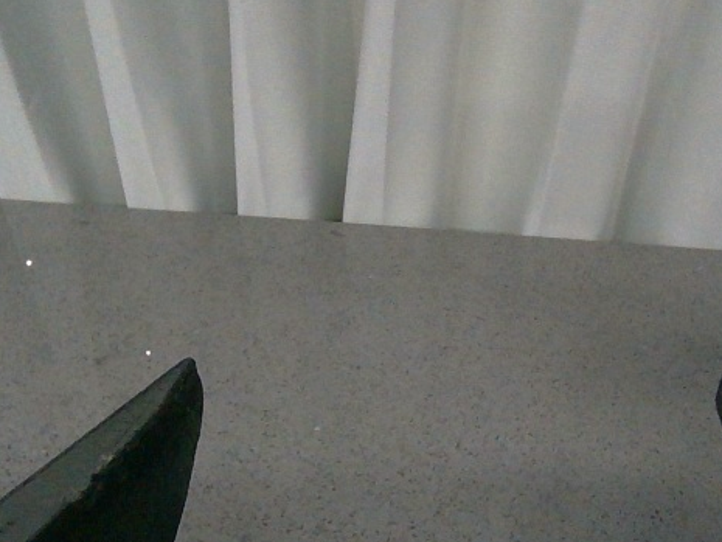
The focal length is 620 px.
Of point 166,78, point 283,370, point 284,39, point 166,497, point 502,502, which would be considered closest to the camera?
point 166,497

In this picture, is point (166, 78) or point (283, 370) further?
point (166, 78)

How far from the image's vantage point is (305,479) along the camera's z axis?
1.347 feet

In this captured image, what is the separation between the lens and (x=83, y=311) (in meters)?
0.567

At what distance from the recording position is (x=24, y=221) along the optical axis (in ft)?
2.321

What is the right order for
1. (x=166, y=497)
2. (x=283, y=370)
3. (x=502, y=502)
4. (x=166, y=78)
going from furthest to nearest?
(x=166, y=78) → (x=283, y=370) → (x=502, y=502) → (x=166, y=497)

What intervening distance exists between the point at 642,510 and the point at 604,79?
0.376m

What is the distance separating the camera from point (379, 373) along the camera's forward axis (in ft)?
1.620

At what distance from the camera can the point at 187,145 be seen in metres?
0.682

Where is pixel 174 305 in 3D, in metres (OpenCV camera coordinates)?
(-0.168, 0.031, 0.572)

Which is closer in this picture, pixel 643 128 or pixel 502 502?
pixel 502 502

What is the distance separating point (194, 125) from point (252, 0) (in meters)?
0.171

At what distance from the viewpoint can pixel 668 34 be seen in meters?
0.542

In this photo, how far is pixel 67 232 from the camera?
2.252 feet

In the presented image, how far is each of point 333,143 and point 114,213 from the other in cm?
26.9

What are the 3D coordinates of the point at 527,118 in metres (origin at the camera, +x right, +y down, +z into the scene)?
(0.168, -0.154, 0.614)

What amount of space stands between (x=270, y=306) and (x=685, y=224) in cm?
44.3

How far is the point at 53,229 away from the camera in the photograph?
0.693m

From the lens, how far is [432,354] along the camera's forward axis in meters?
0.513

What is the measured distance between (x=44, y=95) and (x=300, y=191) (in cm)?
29.1

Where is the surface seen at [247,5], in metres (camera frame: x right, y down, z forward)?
(-0.102, -0.239, 0.553)

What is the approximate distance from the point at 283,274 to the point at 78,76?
1.025 feet

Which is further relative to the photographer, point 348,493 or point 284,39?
point 284,39
